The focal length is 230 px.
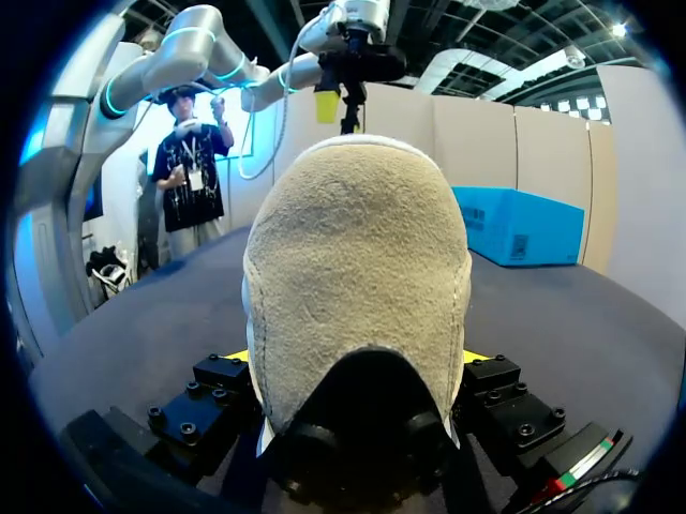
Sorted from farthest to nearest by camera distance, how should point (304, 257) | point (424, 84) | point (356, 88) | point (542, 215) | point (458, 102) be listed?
point (424, 84)
point (458, 102)
point (542, 215)
point (356, 88)
point (304, 257)

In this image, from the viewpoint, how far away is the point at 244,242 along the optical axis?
0.494 m

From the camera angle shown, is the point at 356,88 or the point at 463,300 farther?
the point at 356,88

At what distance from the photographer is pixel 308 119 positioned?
162.5 cm

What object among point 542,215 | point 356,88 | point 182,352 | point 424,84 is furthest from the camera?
point 424,84

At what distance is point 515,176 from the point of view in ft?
5.266

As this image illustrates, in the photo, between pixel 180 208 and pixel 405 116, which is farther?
pixel 405 116

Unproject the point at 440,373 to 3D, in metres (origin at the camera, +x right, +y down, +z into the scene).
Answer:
(0.026, 0.034, 0.062)

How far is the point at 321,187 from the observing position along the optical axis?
0.211 ft

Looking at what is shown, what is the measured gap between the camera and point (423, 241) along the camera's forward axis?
0.066 meters

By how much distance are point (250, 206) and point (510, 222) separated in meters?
1.877

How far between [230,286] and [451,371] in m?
0.273

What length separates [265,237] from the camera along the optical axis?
0.068 metres

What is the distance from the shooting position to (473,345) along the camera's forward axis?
159mm

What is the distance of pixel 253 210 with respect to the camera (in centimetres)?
176.0

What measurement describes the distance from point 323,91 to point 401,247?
0.772 feet

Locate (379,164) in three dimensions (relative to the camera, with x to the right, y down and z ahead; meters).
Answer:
(0.007, -0.031, 0.065)

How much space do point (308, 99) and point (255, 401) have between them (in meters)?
2.162

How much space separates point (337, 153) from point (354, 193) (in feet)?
0.052

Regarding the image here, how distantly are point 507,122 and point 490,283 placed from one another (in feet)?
7.108

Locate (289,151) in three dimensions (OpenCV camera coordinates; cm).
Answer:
(-59.5, -98.0, 173.5)

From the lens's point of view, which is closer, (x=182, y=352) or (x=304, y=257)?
(x=304, y=257)

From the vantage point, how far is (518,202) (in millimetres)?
312
